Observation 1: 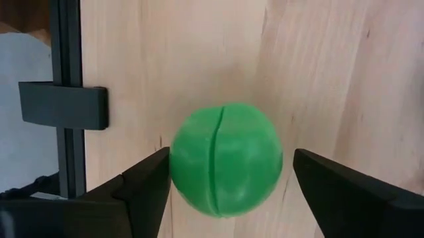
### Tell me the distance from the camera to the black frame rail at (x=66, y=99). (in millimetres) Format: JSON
{"answer_mm": 124}

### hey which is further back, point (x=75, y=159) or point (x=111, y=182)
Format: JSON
{"answer": "point (x=75, y=159)"}

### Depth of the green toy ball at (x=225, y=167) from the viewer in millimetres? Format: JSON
{"answer_mm": 80}

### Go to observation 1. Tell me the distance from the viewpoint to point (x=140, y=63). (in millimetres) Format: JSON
{"answer_mm": 121}

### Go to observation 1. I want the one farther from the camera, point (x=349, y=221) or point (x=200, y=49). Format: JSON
{"answer": "point (x=200, y=49)"}

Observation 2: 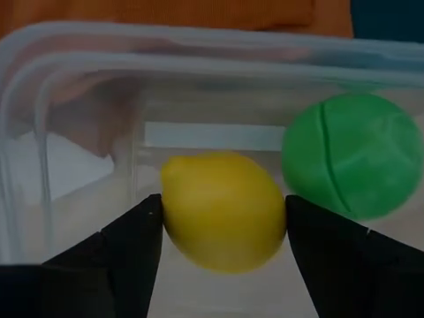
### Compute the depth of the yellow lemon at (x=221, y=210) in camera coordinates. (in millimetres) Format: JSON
{"answer_mm": 95}

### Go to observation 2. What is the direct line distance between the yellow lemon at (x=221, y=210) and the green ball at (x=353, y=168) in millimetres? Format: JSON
{"answer_mm": 49}

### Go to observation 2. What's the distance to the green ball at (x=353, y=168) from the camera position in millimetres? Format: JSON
{"answer_mm": 103}

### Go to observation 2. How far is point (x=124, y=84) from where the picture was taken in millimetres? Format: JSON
{"answer_mm": 128}

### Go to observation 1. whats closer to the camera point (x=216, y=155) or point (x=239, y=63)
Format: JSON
{"answer": "point (x=216, y=155)"}

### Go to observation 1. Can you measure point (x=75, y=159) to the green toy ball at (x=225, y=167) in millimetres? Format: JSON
{"answer_mm": 113}

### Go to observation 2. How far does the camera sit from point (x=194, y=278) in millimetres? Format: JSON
{"answer_mm": 168}

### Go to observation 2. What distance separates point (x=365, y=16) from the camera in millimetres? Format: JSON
{"answer_mm": 128}

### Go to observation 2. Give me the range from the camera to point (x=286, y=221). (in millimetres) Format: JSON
{"answer_mm": 105}

